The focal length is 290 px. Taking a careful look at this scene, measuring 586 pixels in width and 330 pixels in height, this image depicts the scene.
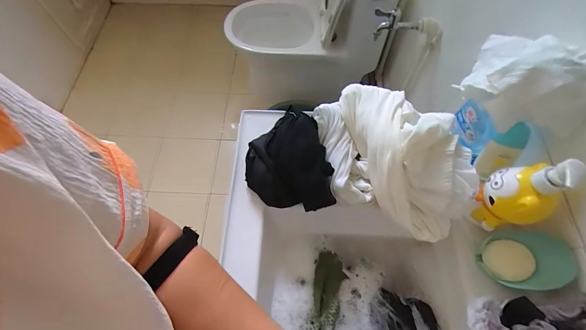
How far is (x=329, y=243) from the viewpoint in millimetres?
536

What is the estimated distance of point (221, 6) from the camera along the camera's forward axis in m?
1.79

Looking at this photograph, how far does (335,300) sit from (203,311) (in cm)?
27.6

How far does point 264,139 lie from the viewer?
506 millimetres

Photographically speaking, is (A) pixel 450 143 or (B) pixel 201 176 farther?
(B) pixel 201 176

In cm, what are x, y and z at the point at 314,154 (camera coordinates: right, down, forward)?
(3.5, -1.6, 46.8)

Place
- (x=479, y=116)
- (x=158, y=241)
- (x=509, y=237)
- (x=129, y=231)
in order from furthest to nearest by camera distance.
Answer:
(x=479, y=116) > (x=509, y=237) > (x=158, y=241) > (x=129, y=231)

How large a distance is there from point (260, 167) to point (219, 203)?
2.960 ft

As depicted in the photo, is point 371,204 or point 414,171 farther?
point 371,204

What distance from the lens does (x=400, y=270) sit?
0.50m

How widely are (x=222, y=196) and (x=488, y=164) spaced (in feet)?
3.48

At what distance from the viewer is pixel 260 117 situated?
1.901 ft

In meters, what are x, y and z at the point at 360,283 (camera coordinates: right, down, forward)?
(0.118, 0.207, 0.501)

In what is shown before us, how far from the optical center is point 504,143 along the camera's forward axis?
1.519ft

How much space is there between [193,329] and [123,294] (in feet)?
0.34

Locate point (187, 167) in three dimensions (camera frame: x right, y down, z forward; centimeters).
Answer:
(-56.4, 1.6, 153.3)

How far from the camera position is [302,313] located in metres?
0.47

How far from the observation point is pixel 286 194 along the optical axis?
18.75 inches

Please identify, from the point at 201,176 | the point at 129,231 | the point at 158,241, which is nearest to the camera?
the point at 129,231

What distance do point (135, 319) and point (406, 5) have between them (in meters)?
1.31

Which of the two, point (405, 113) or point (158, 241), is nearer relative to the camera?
point (158, 241)

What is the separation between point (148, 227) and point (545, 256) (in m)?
0.51

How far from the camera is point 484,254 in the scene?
17.53 inches
